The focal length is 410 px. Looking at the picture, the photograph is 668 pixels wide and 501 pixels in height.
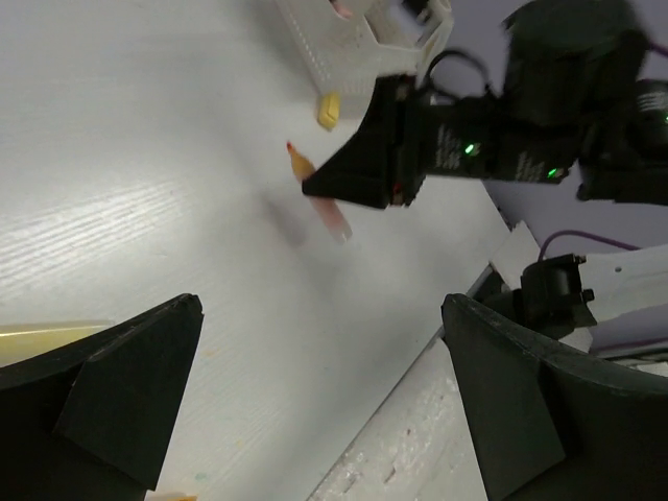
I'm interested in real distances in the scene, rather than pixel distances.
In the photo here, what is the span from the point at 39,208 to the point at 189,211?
0.343 ft

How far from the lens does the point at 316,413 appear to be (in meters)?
0.355

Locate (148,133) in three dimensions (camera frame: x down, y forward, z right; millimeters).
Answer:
(-104, 343, -159)

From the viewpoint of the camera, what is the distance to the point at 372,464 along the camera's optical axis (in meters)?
0.371

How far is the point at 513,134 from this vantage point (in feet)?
0.896

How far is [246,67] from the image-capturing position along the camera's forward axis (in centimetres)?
44.7

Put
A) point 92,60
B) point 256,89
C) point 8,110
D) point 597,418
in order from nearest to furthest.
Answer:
point 597,418 → point 8,110 → point 92,60 → point 256,89

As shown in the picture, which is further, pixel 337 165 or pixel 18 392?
pixel 337 165

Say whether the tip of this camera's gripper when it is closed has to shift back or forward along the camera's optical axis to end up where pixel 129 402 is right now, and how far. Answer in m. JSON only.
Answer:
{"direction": "back", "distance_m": 0.049}

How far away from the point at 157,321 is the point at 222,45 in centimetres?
40.9

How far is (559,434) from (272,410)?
0.289 m

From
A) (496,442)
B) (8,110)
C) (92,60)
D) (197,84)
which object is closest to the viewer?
(496,442)

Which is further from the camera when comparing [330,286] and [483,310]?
[330,286]

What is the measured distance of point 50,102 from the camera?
30.0cm

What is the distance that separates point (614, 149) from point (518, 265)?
0.461m

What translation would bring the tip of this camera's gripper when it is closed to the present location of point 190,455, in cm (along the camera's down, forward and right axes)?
(12.2, 13.0, -9.5)

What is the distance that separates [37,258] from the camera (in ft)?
0.858

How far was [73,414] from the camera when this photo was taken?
8.0 cm

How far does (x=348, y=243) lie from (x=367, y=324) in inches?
3.56

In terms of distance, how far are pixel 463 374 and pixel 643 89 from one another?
0.264m

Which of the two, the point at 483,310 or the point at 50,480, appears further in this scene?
the point at 483,310

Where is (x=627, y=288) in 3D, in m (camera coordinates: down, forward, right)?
(0.033, 0.413, 0.297)

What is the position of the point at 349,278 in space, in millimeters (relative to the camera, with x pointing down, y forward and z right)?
(24, 436, 13)

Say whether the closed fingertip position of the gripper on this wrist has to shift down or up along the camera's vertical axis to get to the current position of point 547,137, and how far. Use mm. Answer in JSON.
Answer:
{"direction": "up", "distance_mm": 95}

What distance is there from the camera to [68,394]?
3.08 inches

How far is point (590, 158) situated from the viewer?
272 mm

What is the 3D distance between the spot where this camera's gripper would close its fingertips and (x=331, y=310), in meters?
0.259
